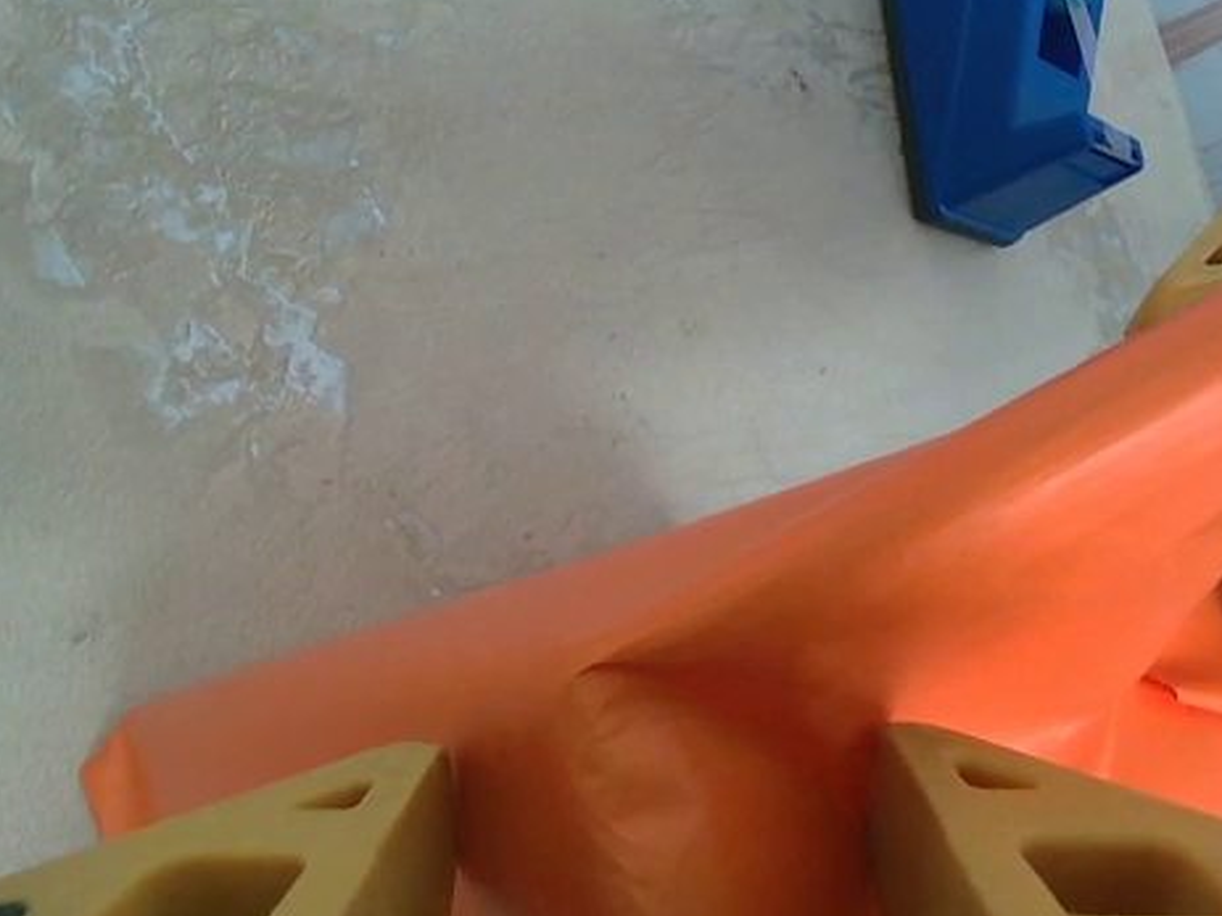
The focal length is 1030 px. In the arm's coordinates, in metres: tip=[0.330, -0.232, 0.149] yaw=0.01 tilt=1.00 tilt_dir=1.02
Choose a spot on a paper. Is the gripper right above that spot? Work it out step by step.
Paper: at (998, 542)
Going straight down, the gripper lands at: (653, 777)
Gap right in the image ~ 0.006 m
Gap up in the image ~ 0.017 m
Image right, in the arm's axes = (cos(yaw), sin(yaw)) = (cos(0.01), sin(0.01)) = (1.000, 0.010)
Image up, in the arm's axes = (-sin(yaw), cos(yaw)) = (-0.010, 1.000)
Move = gap right * image right + gap up * image up = 0.006 * (1.000, 0.010) + 0.017 * (-0.010, 1.000) = (0.006, 0.017) m
New position = tip + move = (0.330, -0.232) + (0.006, 0.017) = (0.336, -0.215) m
Length of the move = sqrt(0.006**2 + 0.017**2) = 0.018 m
Lined up (within 0.02 m)? 0.018 < 0.02, so yes
